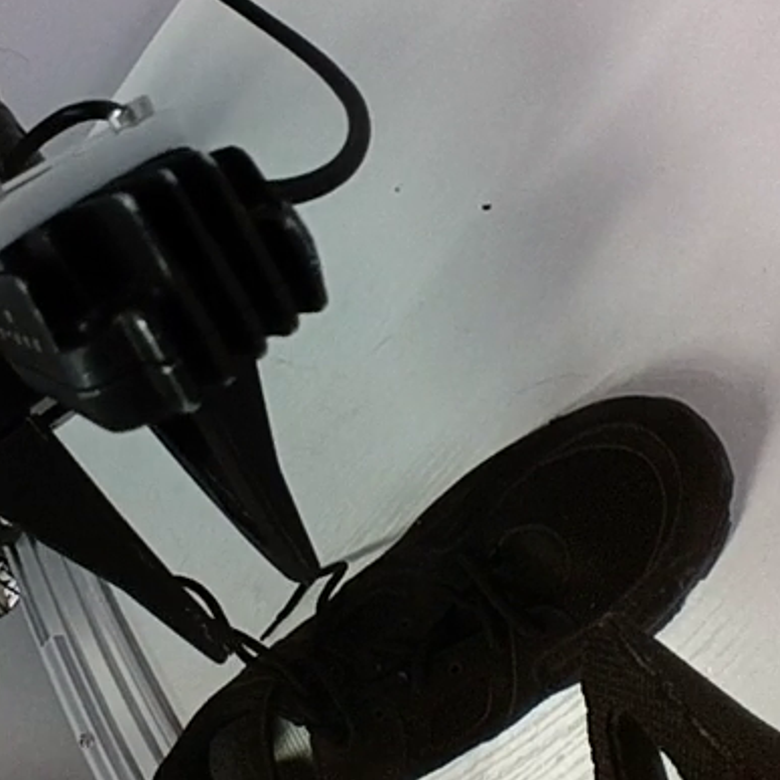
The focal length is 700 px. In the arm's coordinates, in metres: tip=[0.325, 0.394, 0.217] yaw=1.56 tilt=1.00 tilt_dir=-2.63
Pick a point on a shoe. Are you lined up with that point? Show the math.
Shoe: pixel (591, 518)
Going straight down, the gripper lands at: (578, 587)
Gap right in the image ≈ 0.006 m
Gap up in the image ≈ 0.023 m
Image right, in the arm's axes = (cos(yaw), sin(yaw)) = (cos(1.56), sin(1.56)) = (0.011, 1.000)
Image up, in the arm's axes = (-sin(yaw), cos(yaw)) = (-1.000, 0.011)
Move = gap right × image right + gap up × image up = 0.006 × (0.011, 1.000) + 0.023 × (-1.000, 0.011) = (-0.023, 0.006) m
New position = tip + move = (0.325, 0.394) + (-0.023, 0.006) = (0.302, 0.400) m
Length of the move = √((-0.023)² + 0.006²) = 0.024 m
Lined up (within 0.02 m)? 0.024 ≥ 0.02, so no
